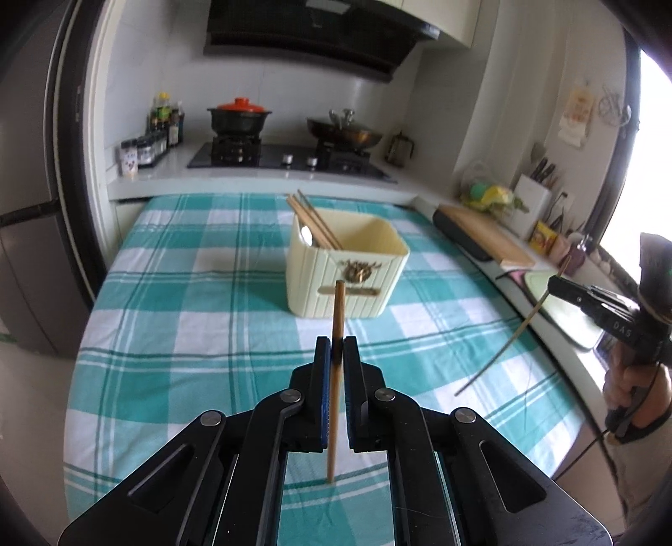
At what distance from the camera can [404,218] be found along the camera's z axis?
813 millimetres

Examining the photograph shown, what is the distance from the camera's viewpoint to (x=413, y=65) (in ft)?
3.329

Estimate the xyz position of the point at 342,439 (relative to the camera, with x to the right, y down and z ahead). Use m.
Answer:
(0.011, 0.184, 0.256)

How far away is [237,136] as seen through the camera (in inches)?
31.37

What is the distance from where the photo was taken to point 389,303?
466 millimetres

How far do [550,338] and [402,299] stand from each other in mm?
377

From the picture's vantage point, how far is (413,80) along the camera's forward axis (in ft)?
3.529

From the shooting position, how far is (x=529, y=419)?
29.6 cm

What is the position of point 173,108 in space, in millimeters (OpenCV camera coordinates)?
(-684, -723, 773)

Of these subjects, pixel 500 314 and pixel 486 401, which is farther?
pixel 500 314

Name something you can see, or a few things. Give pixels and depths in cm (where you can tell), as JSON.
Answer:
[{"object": "red-lidded pot", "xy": [240, 118], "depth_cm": 73.2}, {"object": "wok", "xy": [345, 135], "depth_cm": 84.3}, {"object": "stove", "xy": [290, 162], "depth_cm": 80.9}, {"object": "cream utensil holder", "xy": [311, 286], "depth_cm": 35.6}, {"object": "spoon", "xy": [305, 236]}, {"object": "wooden chopstick", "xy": [338, 311]}]

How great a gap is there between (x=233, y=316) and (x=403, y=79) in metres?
1.435

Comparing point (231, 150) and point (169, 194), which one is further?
point (231, 150)

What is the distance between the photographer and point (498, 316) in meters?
0.508

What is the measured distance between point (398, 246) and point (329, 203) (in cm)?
41.7

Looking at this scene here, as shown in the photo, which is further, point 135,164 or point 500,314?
point 135,164

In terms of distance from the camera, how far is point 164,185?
58.4 centimetres

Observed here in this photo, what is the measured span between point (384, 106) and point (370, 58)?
0.326 meters
